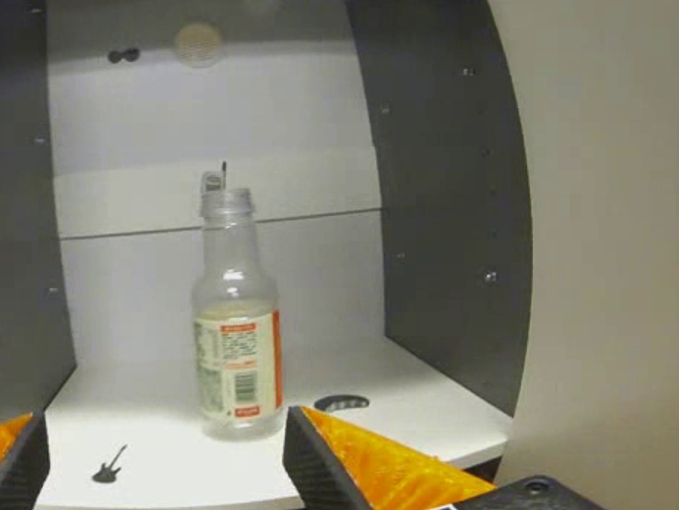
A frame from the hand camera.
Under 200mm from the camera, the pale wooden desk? I can't see the pale wooden desk here.
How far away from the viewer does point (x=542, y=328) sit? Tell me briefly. Point (x=542, y=328) sits about 283mm away.
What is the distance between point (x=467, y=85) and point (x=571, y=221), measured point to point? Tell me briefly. Close to 143mm.
